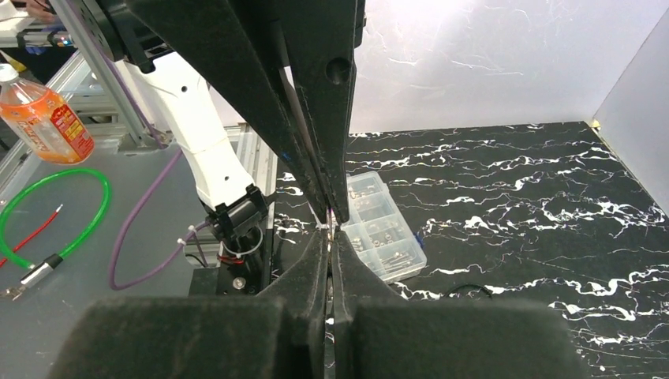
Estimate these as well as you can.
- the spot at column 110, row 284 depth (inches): 20.7
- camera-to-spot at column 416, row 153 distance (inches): 28.3
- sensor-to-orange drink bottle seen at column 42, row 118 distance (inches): 24.2
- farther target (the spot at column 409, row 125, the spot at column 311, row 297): spot at column 409, row 125
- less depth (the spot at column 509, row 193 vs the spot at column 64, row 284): spot at column 64, row 284
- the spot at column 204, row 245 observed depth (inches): 22.7
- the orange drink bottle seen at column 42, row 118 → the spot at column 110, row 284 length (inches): 13.6
